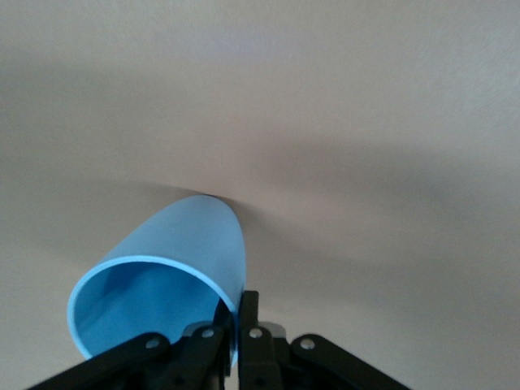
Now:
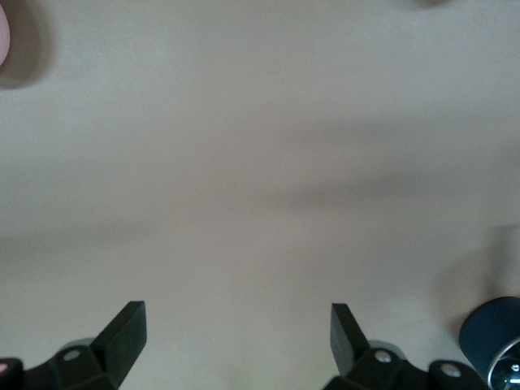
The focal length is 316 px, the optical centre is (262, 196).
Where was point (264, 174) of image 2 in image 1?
[308, 135]
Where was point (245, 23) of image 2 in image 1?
out of view
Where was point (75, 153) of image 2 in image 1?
out of view
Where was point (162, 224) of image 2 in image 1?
[65, 160]
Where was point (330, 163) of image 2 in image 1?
[449, 165]
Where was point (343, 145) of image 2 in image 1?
[495, 138]
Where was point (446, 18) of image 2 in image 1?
out of view
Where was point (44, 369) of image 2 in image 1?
on the gripper
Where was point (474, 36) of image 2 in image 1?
out of view
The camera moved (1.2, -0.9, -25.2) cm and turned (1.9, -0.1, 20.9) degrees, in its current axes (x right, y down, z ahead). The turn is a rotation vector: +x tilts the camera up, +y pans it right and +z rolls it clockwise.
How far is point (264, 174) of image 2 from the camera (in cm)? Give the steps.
Match in image 1: (308, 135)
Lens distortion: small
With the camera's turn undone = (308, 135) rotated by (-1.9, 0.1, -20.9) degrees = (285, 133)
Disparity in y = 133 - 174 = -41 px
Pixels from centre = 133 - 196 = -63 px
Depth = (focal length * move down - pixels from centre * move ahead) / disparity = (316 * (-0.9) - (-63) * (-25.2)) / (-41) = (-284.4 - 1587.6) / (-41) = -1872 / (-41) = 45.7 cm
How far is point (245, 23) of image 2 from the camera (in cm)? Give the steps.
Match in image 1: out of view, so can't triangulate
Depth by eye ~ 39.5 cm
